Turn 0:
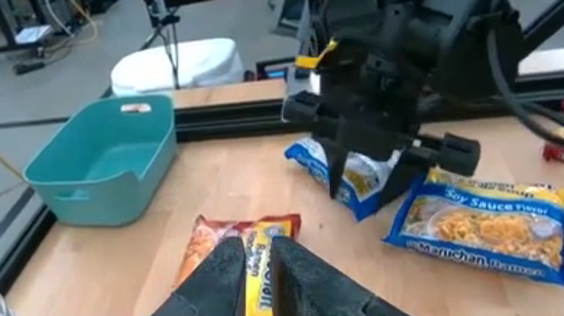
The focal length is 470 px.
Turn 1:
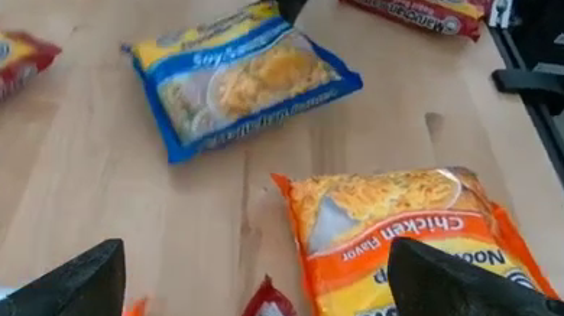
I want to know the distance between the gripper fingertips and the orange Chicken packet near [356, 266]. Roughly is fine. 6 inches
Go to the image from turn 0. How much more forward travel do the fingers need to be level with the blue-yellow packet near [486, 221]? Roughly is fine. 10 inches
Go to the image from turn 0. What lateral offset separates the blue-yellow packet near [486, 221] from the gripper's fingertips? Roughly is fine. 9 inches to the right
